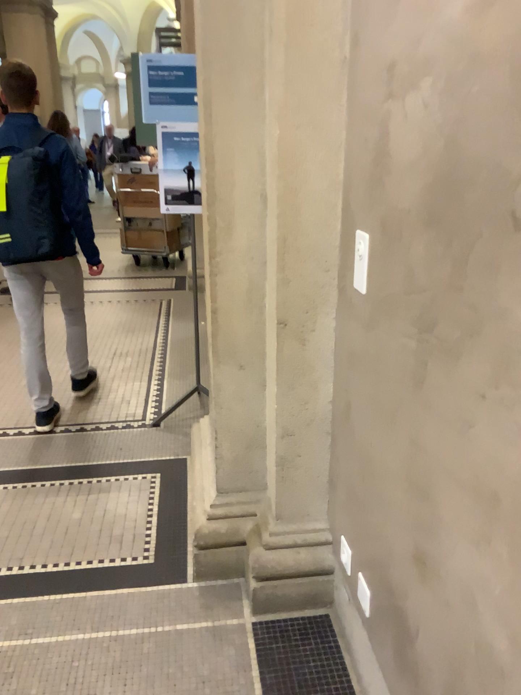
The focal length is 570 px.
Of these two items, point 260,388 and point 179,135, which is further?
point 179,135

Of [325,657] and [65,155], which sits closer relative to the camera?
[325,657]

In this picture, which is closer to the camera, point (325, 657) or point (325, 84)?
point (325, 84)

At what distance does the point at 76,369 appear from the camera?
3.22 meters

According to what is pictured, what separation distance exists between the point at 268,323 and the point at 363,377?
38 centimetres

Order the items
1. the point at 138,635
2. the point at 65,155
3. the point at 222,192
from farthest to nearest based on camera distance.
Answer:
1. the point at 65,155
2. the point at 138,635
3. the point at 222,192

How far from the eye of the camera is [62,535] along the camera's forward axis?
223 cm

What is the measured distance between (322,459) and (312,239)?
0.70 meters

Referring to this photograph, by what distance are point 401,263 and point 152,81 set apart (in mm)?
1996

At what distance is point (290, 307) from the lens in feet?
5.28

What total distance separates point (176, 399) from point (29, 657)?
5.75 ft

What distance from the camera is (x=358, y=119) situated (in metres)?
1.35

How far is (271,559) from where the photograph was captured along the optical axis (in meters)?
1.83

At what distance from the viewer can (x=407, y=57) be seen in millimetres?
1054

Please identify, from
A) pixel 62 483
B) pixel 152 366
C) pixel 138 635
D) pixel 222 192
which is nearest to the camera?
pixel 222 192

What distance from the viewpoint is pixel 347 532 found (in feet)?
5.40

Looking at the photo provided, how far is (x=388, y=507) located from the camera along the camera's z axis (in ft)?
4.24

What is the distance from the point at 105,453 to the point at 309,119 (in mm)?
1944

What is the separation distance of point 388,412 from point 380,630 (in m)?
0.56

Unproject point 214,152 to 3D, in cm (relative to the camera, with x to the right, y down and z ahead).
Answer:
(-13, -55, 163)

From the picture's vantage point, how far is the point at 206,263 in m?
1.75

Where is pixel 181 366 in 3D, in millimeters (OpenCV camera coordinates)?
(-501, 132, 3604)

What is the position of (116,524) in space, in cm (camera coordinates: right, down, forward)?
(-58, 71, 229)
